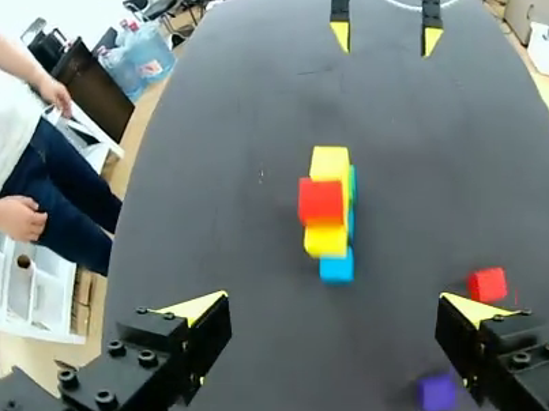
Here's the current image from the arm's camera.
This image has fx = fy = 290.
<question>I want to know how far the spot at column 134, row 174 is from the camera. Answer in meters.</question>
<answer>0.439</answer>
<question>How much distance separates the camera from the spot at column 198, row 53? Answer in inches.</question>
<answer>21.0</answer>
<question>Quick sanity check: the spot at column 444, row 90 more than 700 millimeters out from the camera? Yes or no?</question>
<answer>No</answer>
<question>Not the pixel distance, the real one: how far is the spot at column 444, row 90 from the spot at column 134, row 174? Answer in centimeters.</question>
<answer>50.5</answer>
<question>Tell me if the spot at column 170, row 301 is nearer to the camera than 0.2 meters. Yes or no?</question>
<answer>No</answer>
